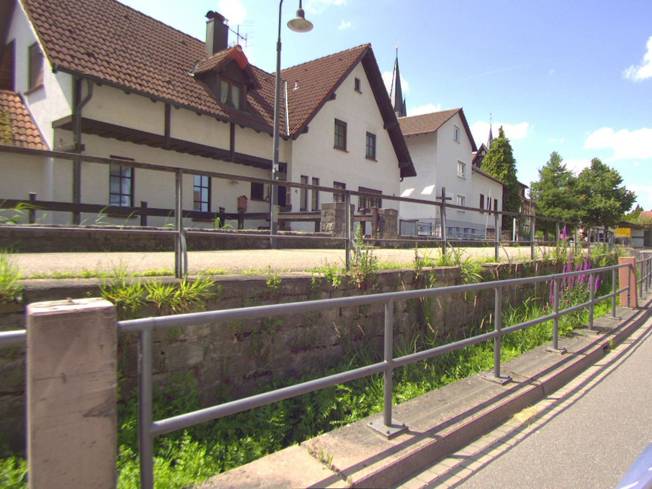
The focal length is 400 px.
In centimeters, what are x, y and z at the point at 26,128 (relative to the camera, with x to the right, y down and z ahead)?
(-805, -301, 1118)

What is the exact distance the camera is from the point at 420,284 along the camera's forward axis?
5.29m

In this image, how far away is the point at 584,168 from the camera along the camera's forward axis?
6892cm

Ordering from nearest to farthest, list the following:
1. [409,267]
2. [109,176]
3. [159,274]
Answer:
1. [159,274]
2. [409,267]
3. [109,176]

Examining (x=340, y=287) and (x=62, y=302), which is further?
(x=340, y=287)

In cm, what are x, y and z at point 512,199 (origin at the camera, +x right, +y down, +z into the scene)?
(2116, -487, 4502)

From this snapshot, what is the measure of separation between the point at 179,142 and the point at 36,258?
27.8 ft

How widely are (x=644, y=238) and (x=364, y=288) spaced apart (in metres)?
84.4

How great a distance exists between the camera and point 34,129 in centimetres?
1129

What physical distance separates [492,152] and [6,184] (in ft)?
152

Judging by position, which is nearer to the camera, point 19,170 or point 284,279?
point 284,279

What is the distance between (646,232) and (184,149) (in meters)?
81.8

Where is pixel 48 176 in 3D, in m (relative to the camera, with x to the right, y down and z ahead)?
(-7.33, -1.73, 10.96)

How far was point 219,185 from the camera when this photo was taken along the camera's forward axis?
48.9 ft

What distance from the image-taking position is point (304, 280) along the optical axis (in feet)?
13.6

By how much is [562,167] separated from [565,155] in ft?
6.45

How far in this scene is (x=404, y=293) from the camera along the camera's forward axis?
17.0 feet

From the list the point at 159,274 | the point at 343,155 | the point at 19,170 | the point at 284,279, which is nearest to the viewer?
the point at 159,274

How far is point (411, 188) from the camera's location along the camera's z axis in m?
29.5

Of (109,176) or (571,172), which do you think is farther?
(571,172)

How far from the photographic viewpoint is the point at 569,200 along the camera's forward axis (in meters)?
63.9

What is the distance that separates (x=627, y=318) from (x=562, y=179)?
2722 inches

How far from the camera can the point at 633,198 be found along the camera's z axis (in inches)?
2508
